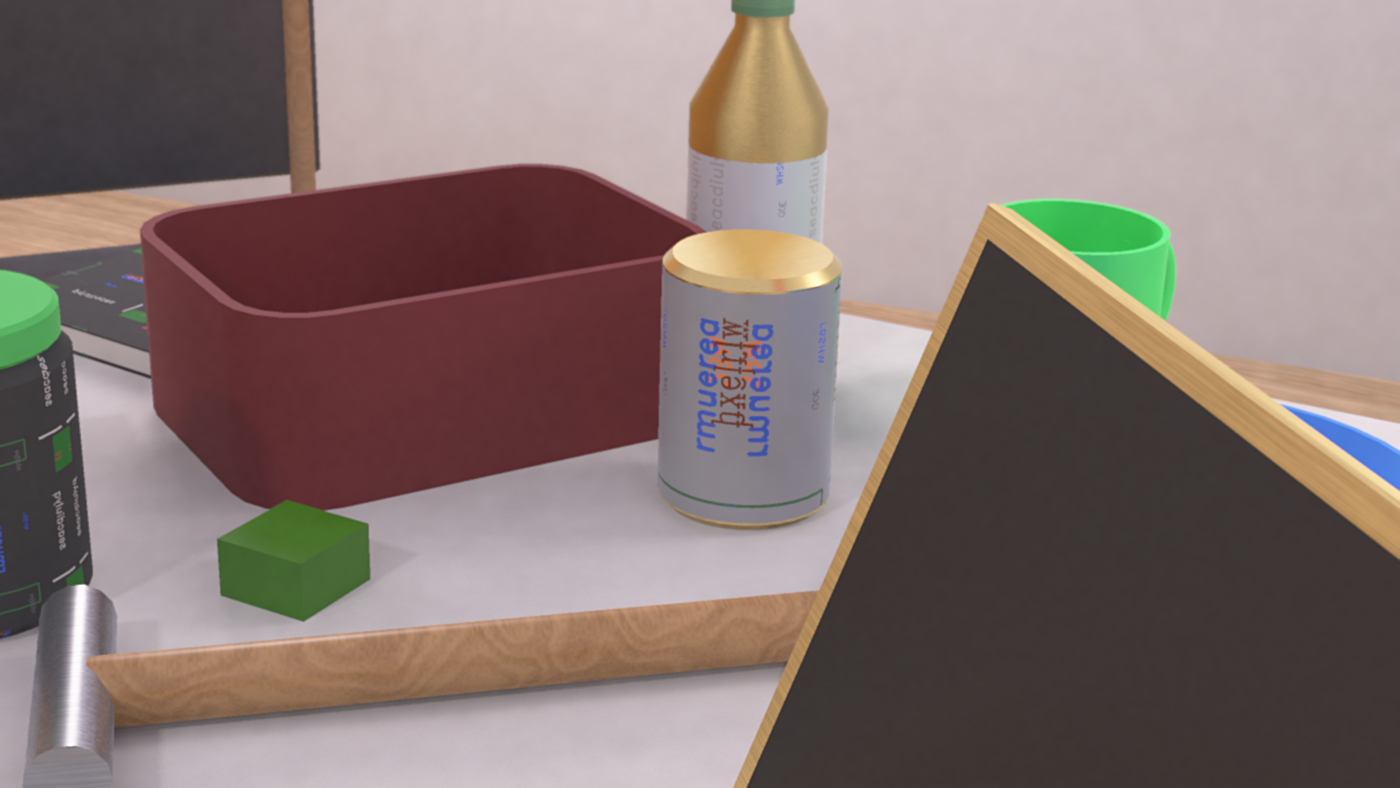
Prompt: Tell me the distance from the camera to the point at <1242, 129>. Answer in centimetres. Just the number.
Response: 320.5

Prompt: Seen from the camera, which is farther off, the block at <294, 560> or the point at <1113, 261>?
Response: point at <1113, 261>

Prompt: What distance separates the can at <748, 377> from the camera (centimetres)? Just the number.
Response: 82.4

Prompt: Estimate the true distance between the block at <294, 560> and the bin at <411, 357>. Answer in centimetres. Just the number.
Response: 12.5

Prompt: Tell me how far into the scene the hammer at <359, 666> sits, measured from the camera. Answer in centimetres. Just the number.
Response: 70.0

